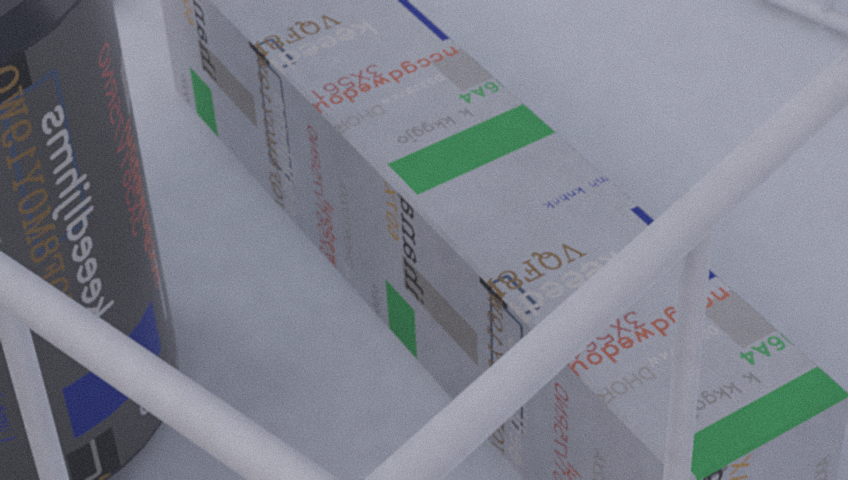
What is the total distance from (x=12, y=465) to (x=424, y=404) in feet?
0.27

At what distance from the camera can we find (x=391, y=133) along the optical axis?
36.3 cm

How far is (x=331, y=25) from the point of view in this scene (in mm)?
390

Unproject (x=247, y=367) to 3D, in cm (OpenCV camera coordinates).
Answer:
(-3.7, 2.6, 38.0)

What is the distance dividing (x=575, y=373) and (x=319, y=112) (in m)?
0.09

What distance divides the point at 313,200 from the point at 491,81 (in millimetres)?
49

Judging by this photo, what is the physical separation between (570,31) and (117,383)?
297 millimetres

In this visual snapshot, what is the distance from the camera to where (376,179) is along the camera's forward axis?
14.09 inches

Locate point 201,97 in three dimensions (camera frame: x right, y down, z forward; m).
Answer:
(-0.052, -0.034, 0.432)

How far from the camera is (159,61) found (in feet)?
1.50

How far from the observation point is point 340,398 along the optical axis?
0.37 m

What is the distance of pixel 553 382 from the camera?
32.4 centimetres

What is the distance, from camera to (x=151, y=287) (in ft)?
1.14

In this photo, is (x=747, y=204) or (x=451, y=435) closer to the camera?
(x=451, y=435)

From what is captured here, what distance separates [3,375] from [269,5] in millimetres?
112

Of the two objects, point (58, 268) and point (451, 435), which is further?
point (58, 268)

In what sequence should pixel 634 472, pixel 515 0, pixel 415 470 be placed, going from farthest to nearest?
pixel 515 0
pixel 634 472
pixel 415 470

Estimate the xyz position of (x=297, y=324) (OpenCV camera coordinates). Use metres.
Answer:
(-0.027, 0.018, 0.389)

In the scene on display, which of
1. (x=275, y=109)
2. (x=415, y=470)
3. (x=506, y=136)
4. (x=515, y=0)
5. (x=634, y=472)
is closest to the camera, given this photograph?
(x=415, y=470)

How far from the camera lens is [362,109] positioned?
0.37 metres

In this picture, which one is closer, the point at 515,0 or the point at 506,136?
the point at 506,136

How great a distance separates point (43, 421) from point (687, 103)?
26.2cm

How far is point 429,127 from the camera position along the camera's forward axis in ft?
1.19
